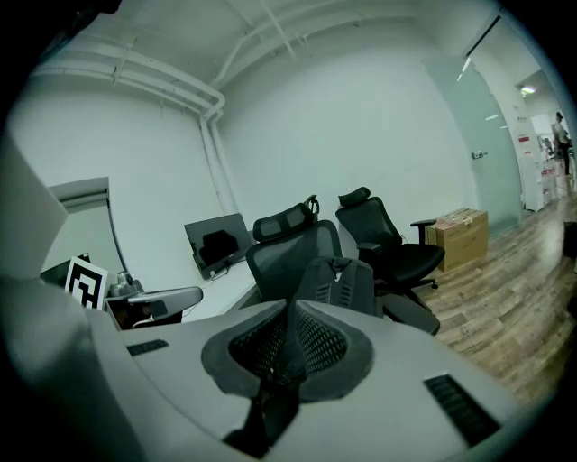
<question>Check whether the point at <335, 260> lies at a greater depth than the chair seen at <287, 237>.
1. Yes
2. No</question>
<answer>2</answer>
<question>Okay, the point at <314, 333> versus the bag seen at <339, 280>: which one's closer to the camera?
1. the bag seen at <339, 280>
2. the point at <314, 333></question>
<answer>2</answer>
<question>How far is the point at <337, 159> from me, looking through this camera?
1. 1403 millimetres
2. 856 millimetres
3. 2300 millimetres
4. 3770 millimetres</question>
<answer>1</answer>
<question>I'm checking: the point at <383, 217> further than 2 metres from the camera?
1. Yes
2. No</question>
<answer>2</answer>
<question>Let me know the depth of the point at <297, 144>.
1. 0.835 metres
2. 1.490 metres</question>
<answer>2</answer>
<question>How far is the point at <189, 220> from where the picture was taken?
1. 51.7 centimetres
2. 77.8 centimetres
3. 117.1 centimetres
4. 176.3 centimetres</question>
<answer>3</answer>
